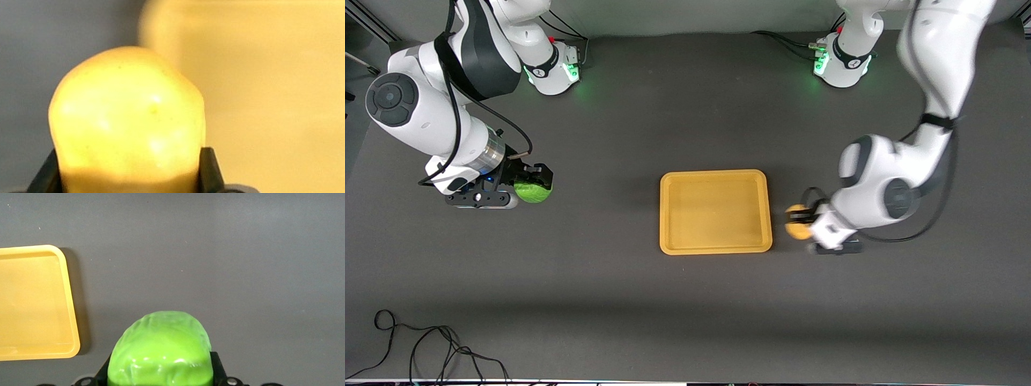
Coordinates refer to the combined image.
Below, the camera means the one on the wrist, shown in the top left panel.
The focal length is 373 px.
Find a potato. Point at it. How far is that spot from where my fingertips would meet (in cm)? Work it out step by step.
Where the fingertips would meet: at (133, 182), depth ≈ 16.4 cm
Potato: at (125, 134), depth ≈ 13.3 cm
Forward = object depth − fingertip depth = 13.3 − 16.4 = -3.1 cm
Right of the fingertips ≈ -0.1 cm
Down from the fingertips ≈ -2.9 cm
Straight-line distance = √(forward² + right² + down²) = √((-3.1)² + (-0.1)² + (-2.9)²) = 4.2 cm
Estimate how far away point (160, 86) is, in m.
0.142
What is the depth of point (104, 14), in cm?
25.8
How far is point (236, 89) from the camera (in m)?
0.293
